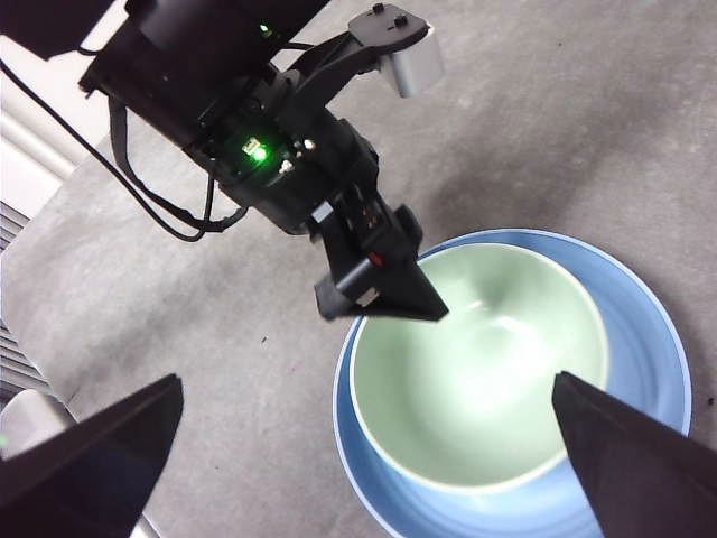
### Would the gripper have to move left or right to meet the bowl seen at 482,371? Use a full sentence.
To center on the bowl seen at 482,371, the arm must translate right.

### From the fingertips, how far forward (along the gripper axis) is the bowl seen at 482,371? (in cm) Use a full sentence.
Counting only the direction the gripper points, the bowl seen at 482,371 is ahead of the jaw tips by 17 cm.

### Is the plate seen at 650,337 beyond where the jaws end up after a 30 cm advance along their pointing direction? Write 1 for yes and 0 for no.
0

### For the plate seen at 650,337, what's the left/right correction for the gripper? (in cm) Use a full sentence.
Compared with the fingertips, the plate seen at 650,337 sits off to the side by 15 cm to the right.

